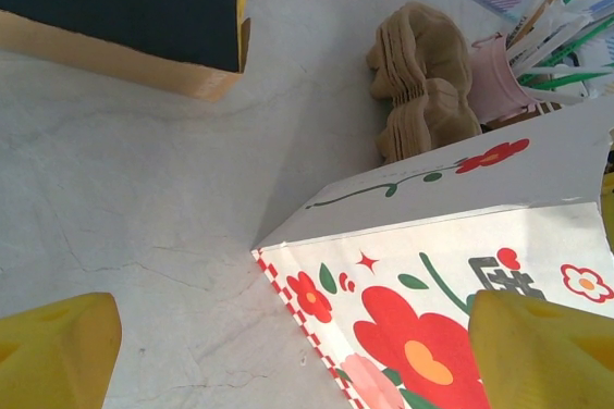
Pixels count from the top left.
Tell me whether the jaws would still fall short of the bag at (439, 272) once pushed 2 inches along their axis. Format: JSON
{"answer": true}
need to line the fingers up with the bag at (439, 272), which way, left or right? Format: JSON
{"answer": "right"}
